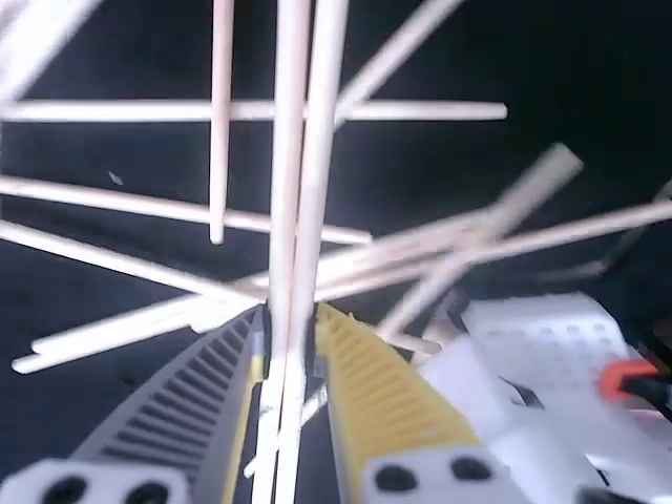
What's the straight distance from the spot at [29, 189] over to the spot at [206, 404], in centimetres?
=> About 13.2 cm
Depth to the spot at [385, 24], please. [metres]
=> About 0.158 m
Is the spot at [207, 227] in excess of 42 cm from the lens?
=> No
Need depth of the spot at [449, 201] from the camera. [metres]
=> About 0.186 m
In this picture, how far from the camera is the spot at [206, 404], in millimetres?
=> About 93 mm
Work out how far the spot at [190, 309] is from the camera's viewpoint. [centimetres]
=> About 20.2 cm
